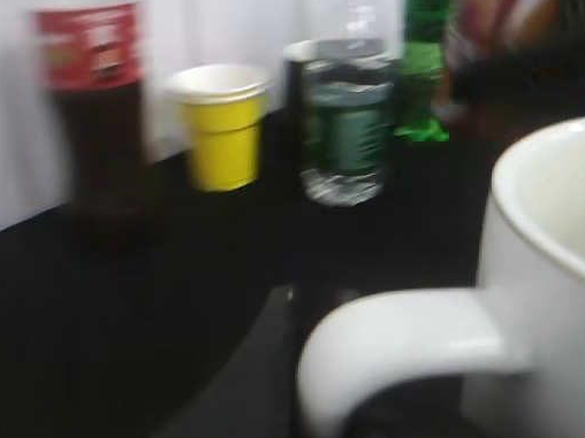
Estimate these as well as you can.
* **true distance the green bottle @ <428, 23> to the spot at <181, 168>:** 247 millimetres
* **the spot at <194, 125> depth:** 424 millimetres
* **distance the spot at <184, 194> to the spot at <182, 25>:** 151 millimetres
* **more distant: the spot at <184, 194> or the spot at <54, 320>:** the spot at <184, 194>
